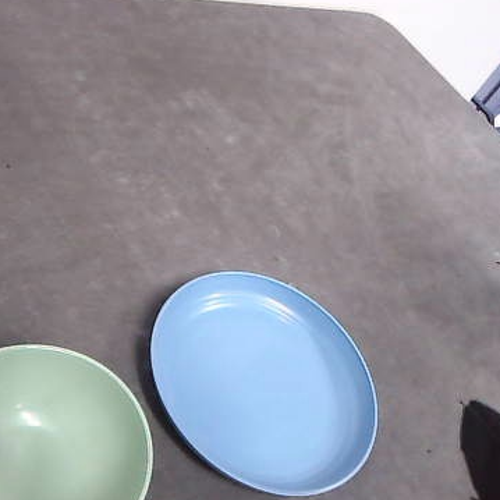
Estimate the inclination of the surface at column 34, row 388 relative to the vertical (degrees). 28
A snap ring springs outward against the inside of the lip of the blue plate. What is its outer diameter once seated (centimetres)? 18.9
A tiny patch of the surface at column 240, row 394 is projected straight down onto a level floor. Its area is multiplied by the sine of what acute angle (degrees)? 88
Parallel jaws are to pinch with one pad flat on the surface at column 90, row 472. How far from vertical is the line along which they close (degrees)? 35
